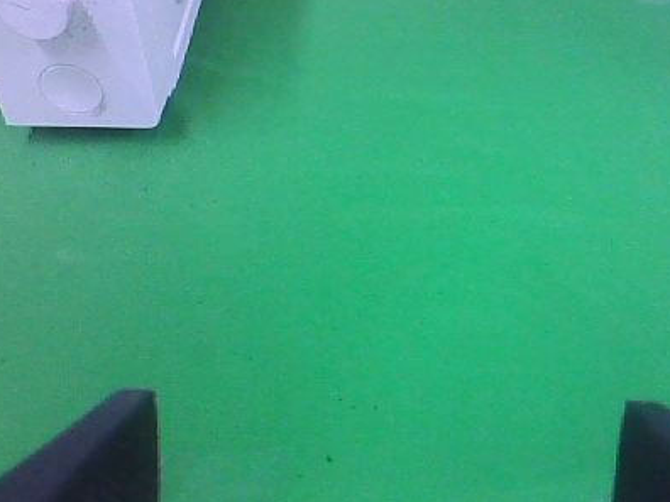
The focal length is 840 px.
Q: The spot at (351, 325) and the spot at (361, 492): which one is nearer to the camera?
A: spot at (361, 492)
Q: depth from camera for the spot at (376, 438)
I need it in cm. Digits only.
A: 40.6
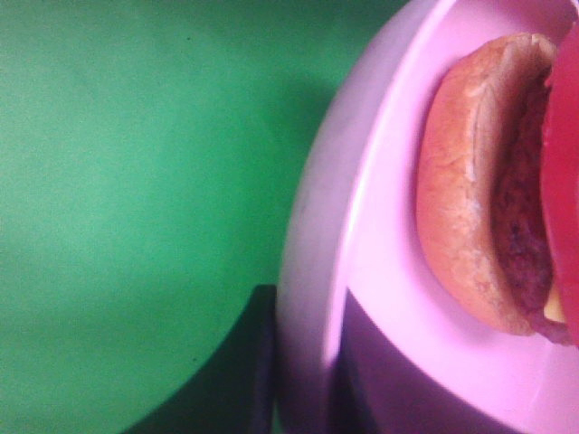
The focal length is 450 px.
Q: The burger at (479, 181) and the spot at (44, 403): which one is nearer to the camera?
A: burger at (479, 181)
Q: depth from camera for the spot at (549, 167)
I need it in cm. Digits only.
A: 11.2
